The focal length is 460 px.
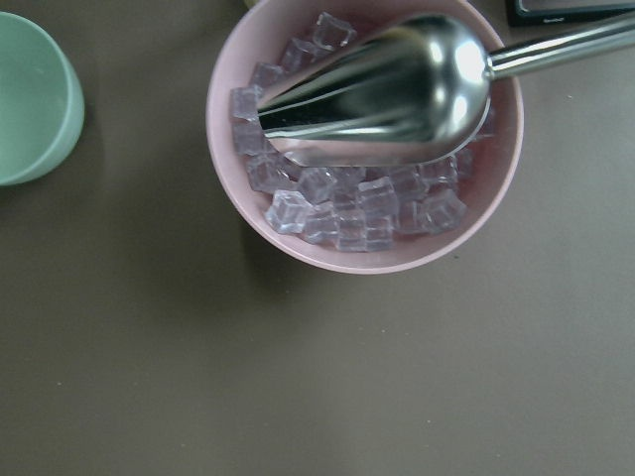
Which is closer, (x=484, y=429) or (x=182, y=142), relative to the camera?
(x=484, y=429)

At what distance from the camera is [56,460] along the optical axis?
380mm

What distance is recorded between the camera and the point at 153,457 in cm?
37.6

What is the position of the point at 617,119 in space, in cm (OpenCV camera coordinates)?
(24.7, -9.7, 37.8)

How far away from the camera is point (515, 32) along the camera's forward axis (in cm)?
38.9

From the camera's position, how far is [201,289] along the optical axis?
0.38m

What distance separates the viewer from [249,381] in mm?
377

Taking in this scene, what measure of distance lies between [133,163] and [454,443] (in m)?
0.35

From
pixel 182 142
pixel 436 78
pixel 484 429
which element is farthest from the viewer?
pixel 182 142

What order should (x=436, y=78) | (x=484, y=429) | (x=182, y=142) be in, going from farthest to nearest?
(x=182, y=142), (x=484, y=429), (x=436, y=78)

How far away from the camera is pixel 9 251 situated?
0.39 m

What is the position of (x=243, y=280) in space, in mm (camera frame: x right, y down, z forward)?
(-63, 36, 383)

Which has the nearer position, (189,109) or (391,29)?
(391,29)

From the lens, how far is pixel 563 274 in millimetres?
371

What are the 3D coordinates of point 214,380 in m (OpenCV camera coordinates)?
(-0.086, 0.119, 0.379)

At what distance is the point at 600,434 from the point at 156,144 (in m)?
0.43

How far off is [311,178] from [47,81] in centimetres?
25.1

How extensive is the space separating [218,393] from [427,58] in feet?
0.97

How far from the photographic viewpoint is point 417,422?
1.209 ft

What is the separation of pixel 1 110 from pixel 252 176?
240 mm

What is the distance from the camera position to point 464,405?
36.8cm

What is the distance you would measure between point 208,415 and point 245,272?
0.12 m
